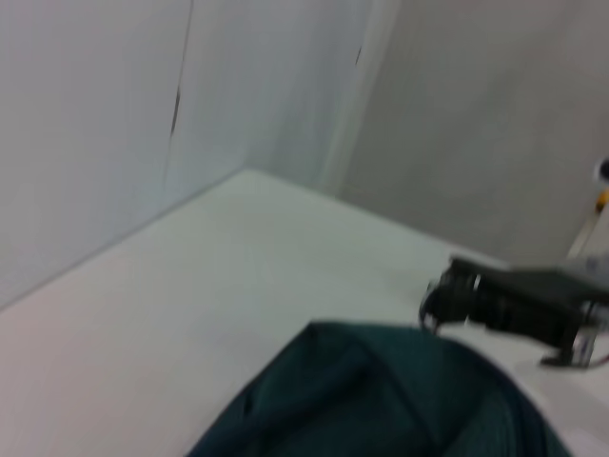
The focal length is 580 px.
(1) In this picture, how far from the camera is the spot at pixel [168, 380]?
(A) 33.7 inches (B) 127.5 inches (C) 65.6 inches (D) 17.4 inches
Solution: D
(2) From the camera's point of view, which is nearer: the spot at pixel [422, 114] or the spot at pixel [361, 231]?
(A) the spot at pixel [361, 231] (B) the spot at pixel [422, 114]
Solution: A
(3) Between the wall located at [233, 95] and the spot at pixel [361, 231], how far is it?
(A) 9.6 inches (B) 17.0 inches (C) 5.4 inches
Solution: A
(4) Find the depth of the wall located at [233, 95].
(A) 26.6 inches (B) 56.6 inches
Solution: A
